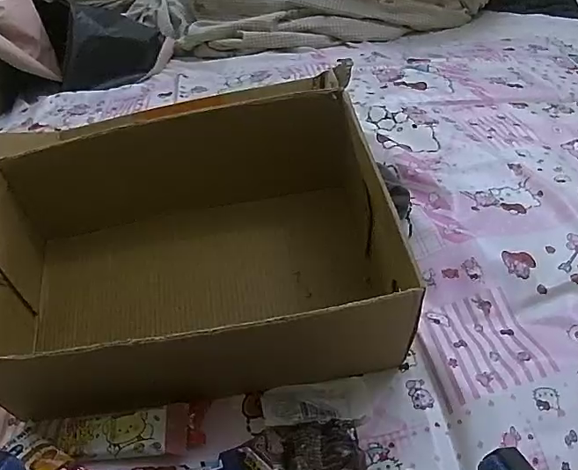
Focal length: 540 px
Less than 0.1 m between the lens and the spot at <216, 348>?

nope

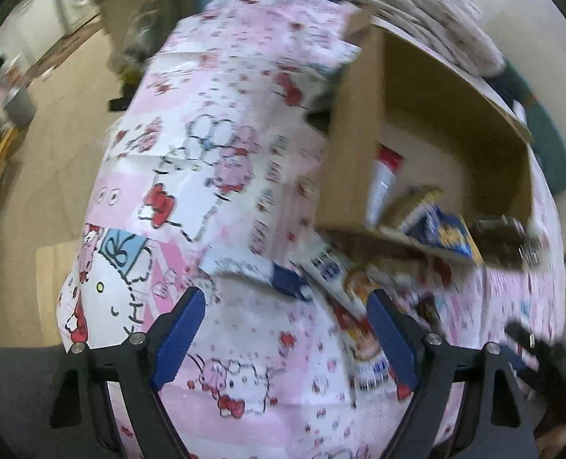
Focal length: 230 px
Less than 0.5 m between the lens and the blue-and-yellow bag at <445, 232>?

yep

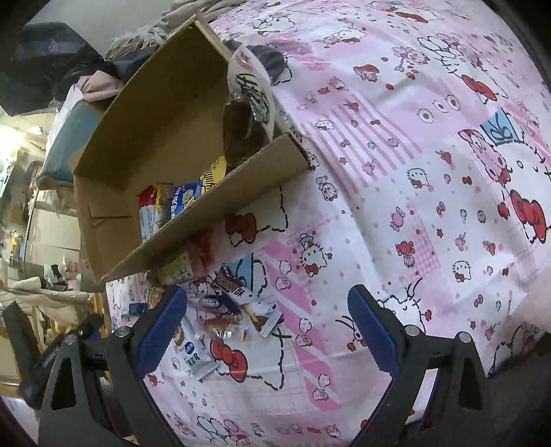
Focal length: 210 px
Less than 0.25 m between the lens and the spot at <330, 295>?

yep

